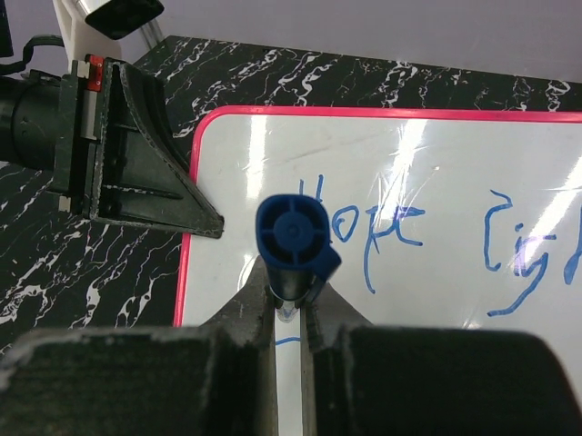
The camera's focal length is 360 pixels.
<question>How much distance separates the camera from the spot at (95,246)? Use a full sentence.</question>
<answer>The spot at (95,246) appears at a camera distance of 16.7 inches.</answer>
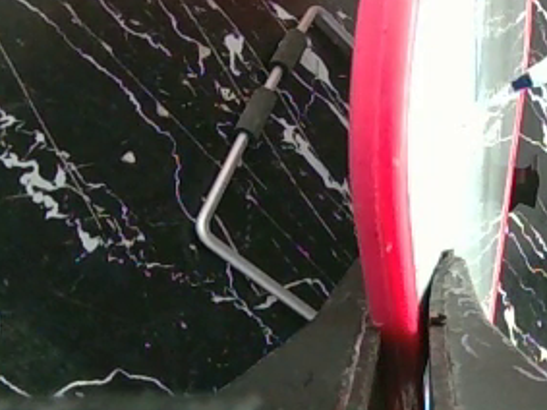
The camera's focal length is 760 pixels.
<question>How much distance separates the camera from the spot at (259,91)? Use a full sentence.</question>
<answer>The spot at (259,91) appears at a camera distance of 13.3 inches.</answer>
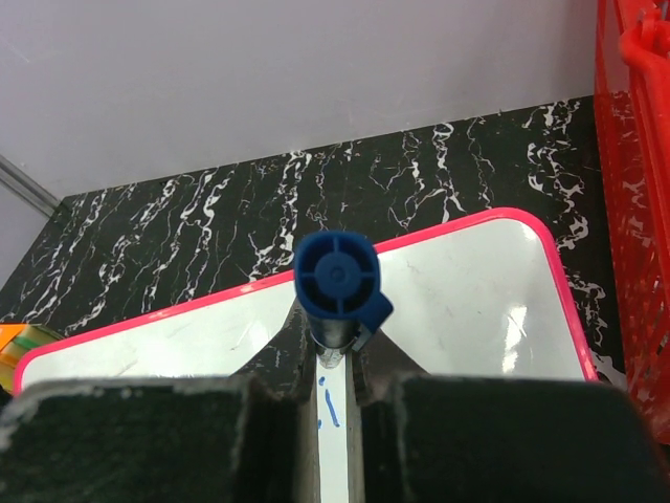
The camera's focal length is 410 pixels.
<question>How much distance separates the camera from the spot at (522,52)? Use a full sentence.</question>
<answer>The spot at (522,52) appears at a camera distance of 18.6 inches.</answer>
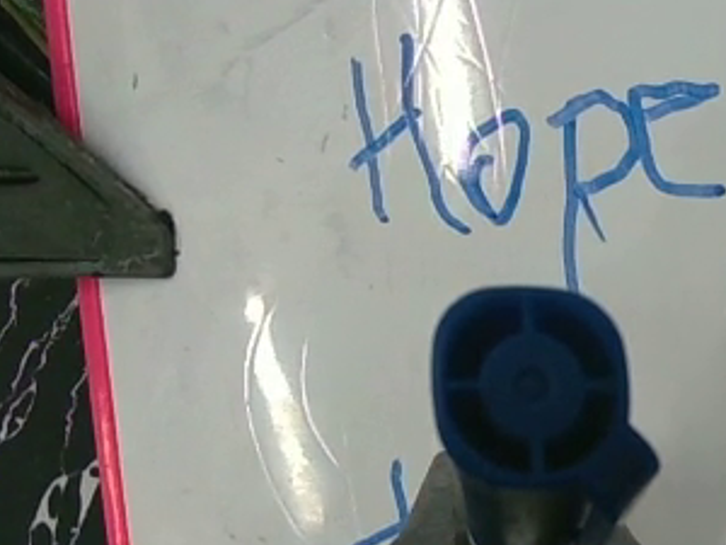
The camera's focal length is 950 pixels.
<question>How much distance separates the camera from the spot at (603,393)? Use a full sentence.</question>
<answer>The spot at (603,393) appears at a camera distance of 2.4 inches.</answer>
